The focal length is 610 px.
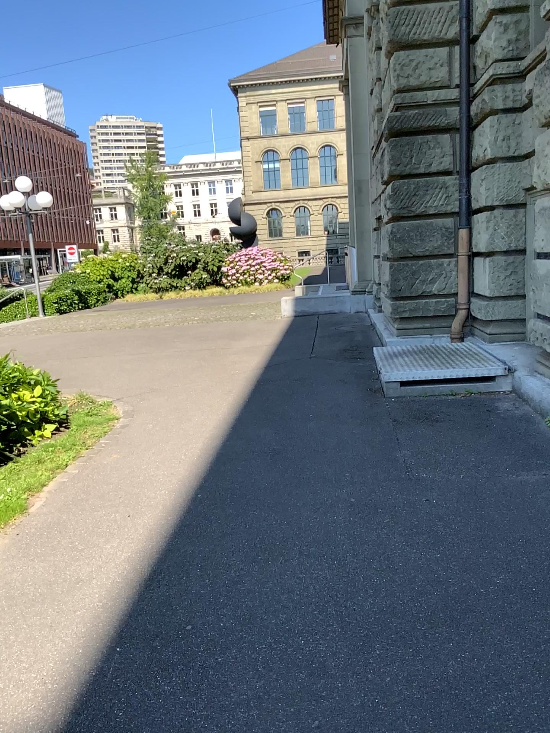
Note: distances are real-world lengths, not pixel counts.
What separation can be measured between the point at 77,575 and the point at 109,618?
44 centimetres

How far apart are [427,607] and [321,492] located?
4.01 feet

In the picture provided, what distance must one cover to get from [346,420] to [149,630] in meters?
2.72

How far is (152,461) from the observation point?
427cm

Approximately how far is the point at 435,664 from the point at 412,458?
6.41ft

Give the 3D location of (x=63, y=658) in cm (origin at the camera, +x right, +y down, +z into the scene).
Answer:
(-79, 112, 227)

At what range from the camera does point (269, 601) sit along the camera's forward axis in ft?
8.29

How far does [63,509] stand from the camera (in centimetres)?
361

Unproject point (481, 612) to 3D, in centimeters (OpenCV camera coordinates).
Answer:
(80, 98, 235)

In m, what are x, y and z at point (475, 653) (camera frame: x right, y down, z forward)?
(0.71, 1.03, 2.13)

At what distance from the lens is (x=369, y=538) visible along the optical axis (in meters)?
2.99

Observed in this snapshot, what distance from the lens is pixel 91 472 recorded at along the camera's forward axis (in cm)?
416

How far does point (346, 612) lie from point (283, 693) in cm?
48

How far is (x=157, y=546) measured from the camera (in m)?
3.08

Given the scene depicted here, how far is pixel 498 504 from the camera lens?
3.23 meters

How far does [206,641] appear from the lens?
7.55ft

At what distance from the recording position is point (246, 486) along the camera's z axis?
12.3 ft
